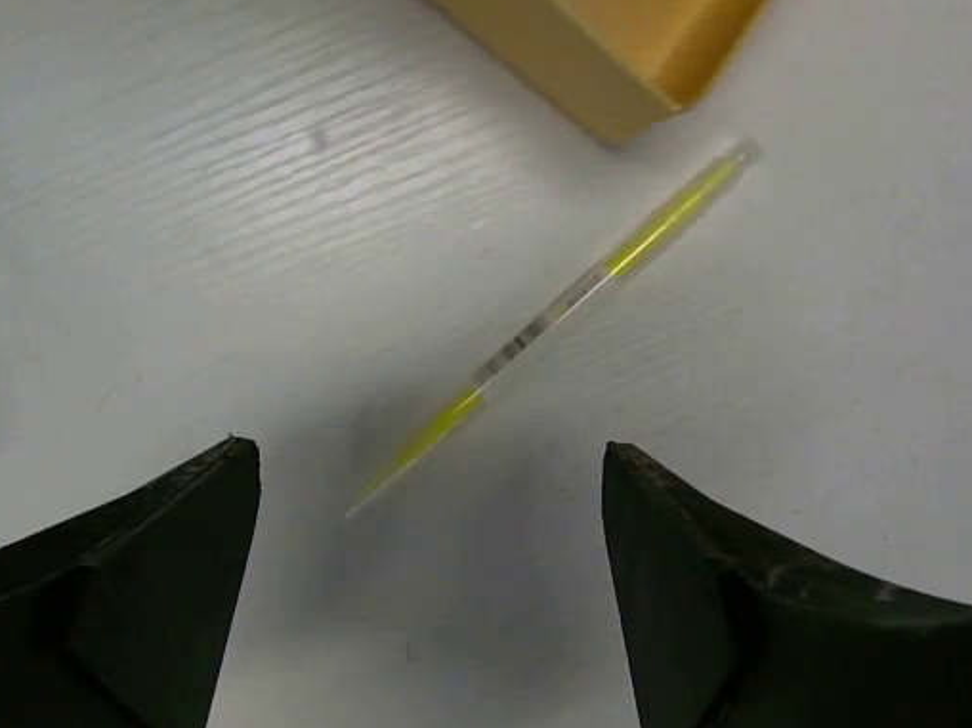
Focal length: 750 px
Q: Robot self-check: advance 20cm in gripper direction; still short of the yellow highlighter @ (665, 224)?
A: No.
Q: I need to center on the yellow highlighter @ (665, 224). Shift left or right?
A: Right.
